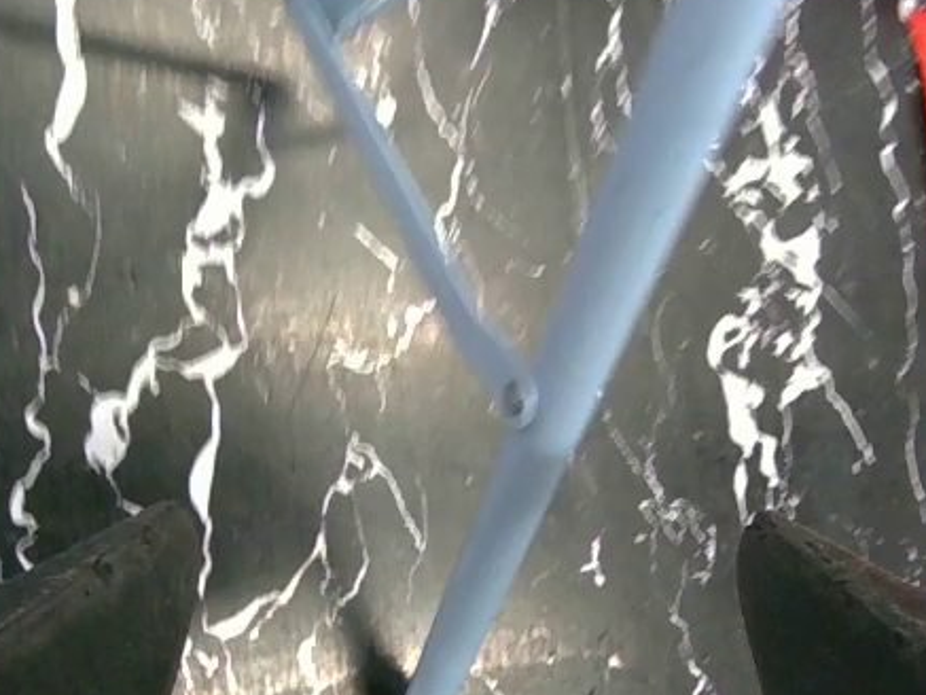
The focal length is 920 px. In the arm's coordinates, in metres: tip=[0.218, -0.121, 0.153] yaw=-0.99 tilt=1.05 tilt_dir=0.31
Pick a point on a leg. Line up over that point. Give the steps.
Leg: at (685, 121)
Spot straight below the gripper: (281, 523)
Gap right in the picture ≈ 0.012 m
Gap up in the picture ≈ 0.052 m
Picture right, in the arm's axes = (cos(yaw), sin(yaw)) = (cos(-0.99), sin(-0.99)) = (0.549, -0.836)
Picture up, in the arm's axes = (-sin(yaw), cos(yaw)) = (0.836, 0.549)
Move = gap right × picture right + gap up × picture up = 0.012 × (0.549, -0.836) + 0.052 × (0.836, 0.549) = (0.050, 0.019) m
New position = tip + move = (0.218, -0.121) + (0.050, 0.019) = (0.268, -0.102) m
Length of the move = √(0.050² + 0.019²) = 0.053 m
Lined up already (within 0.02 m)? 0.053 ≥ 0.02, so no
